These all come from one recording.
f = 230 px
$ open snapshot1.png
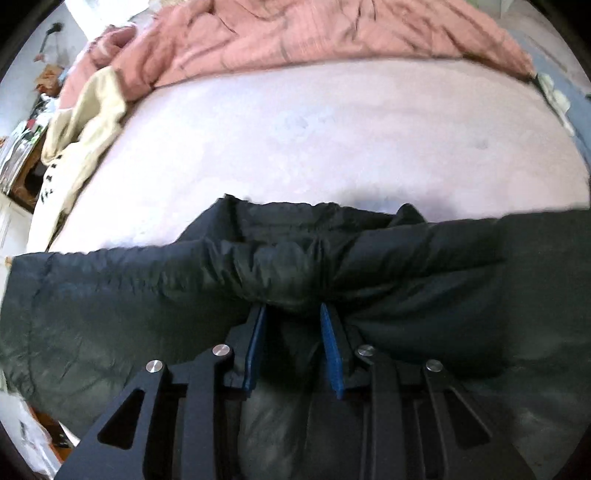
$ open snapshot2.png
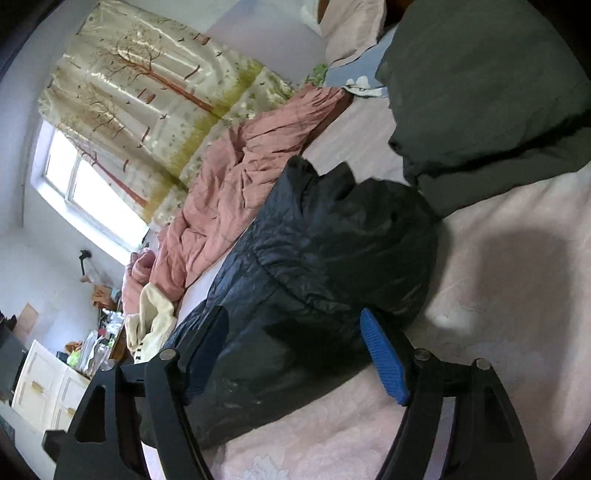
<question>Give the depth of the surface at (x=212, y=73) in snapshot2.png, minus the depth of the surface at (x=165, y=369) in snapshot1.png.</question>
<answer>82.5 centimetres</answer>
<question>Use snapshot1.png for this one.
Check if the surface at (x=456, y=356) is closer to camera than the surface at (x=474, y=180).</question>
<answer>yes</answer>
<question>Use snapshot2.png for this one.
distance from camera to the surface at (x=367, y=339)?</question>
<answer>about 10.4 centimetres</answer>
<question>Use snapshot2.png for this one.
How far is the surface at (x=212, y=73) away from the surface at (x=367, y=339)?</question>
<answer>about 135.0 centimetres</answer>
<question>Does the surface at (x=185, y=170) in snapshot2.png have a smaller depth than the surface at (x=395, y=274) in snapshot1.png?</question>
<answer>no</answer>
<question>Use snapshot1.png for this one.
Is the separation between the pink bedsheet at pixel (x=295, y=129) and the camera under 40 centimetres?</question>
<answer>yes</answer>
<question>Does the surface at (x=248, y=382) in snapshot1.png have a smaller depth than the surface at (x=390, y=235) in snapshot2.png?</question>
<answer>yes</answer>
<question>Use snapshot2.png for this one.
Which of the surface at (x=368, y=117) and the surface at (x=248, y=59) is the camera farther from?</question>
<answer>the surface at (x=248, y=59)</answer>
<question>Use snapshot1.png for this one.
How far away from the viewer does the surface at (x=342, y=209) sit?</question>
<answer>about 14.4 centimetres</answer>
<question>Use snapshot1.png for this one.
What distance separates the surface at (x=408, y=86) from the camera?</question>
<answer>about 19.6 centimetres</answer>
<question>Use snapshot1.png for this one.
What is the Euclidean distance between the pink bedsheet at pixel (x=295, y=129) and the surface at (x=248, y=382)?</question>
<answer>about 21.4 centimetres</answer>
